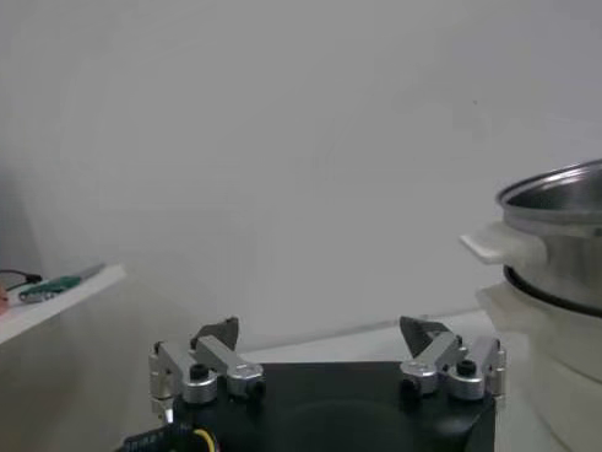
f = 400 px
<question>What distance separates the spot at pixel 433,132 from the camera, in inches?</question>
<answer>I'd say 24.3 in.</answer>
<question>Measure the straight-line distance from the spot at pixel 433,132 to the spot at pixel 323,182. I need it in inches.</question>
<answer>Roughly 7.3 in in a straight line.</answer>
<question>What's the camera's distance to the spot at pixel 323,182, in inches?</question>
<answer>Looks like 25.6 in.</answer>
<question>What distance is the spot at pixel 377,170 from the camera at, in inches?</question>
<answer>25.1 in or so.</answer>
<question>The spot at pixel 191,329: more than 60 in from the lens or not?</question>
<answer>no</answer>
